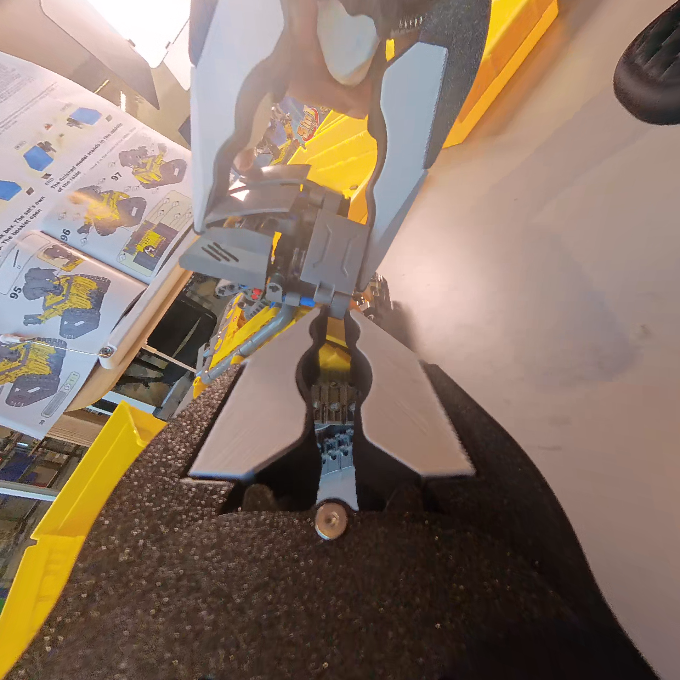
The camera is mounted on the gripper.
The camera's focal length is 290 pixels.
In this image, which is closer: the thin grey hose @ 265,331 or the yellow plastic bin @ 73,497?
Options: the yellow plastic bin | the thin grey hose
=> the thin grey hose
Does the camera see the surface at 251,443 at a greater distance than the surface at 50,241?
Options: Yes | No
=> No
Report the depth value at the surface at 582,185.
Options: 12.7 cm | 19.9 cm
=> 19.9 cm
